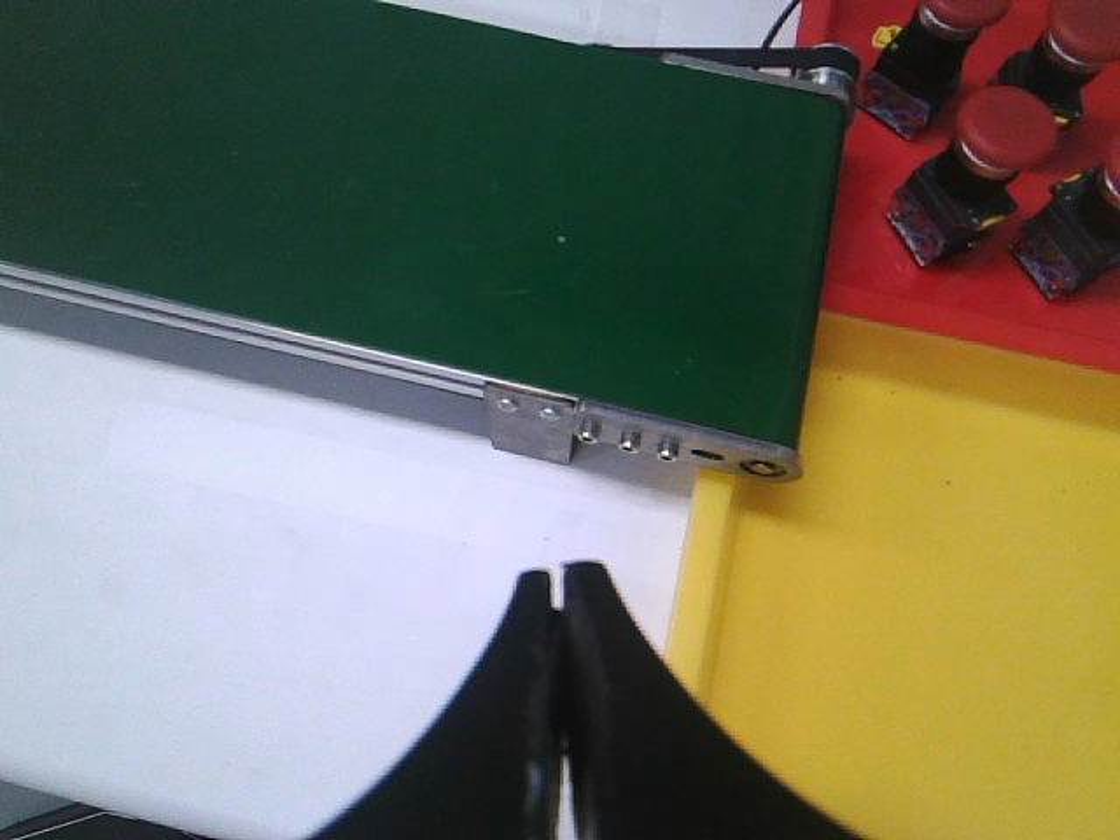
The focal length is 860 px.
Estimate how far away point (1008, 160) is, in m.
0.328
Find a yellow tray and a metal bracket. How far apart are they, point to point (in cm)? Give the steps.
Yellow tray: at (896, 622), depth ≈ 33.8 cm
Metal bracket: at (531, 420), depth ≈ 31.6 cm
Difference across the image ≈ 16.2 cm
Depth difference = 33.8 - 31.6 = 2.2 cm
Straight-line distance = √(difference across the image² + depth difference²) = √(16.2² + 2.2²) = 16.3 cm
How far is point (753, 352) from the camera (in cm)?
30.5
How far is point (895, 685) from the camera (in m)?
0.330
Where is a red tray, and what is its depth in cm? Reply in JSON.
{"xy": [973, 296], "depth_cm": 39.0}
